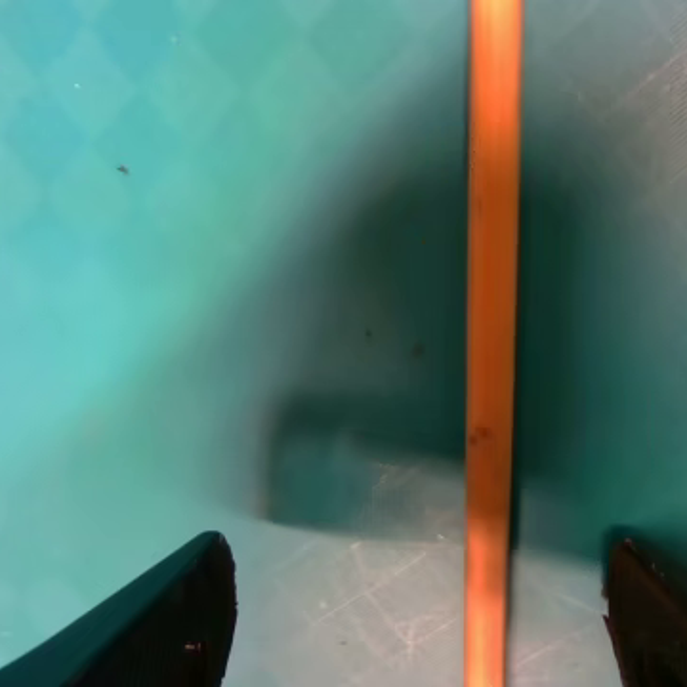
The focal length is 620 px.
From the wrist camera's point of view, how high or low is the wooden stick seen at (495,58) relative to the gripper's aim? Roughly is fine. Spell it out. Up by seven centimetres
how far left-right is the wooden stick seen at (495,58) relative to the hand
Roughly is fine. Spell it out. Right by one centimetre
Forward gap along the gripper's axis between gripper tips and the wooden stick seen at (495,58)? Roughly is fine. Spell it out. Two centimetres
